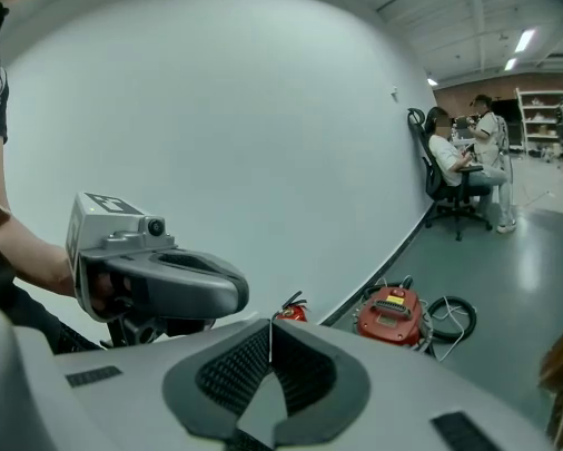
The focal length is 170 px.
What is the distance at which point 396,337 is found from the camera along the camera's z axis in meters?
0.397

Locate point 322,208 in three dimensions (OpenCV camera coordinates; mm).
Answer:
(201, -83, 821)

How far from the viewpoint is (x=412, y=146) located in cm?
128.4

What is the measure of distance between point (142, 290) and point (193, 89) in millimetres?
750

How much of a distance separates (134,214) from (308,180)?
0.722m

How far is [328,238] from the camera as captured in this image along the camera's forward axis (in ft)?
2.822

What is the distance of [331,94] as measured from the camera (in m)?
0.801

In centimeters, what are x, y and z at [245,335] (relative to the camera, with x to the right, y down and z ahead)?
(-1.9, 5.9, 7.7)

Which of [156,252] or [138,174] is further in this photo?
[138,174]

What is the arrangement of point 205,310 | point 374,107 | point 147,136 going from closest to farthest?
1. point 205,310
2. point 147,136
3. point 374,107

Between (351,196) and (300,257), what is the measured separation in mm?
454

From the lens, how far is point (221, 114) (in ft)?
1.855

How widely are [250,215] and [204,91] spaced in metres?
0.534

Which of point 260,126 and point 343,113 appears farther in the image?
point 343,113

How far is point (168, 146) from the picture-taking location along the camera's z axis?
0.492 metres

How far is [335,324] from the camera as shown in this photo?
3.133ft

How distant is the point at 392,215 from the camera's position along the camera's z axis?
1.150 m

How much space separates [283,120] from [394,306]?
84.7 centimetres

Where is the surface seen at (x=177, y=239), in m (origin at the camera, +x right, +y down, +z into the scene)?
(-0.374, 0.049, 0.536)

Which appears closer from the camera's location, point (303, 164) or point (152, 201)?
point (152, 201)

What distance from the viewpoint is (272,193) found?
69.2 centimetres

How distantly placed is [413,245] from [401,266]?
1.064 ft

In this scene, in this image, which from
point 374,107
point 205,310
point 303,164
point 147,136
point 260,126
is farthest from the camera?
point 374,107
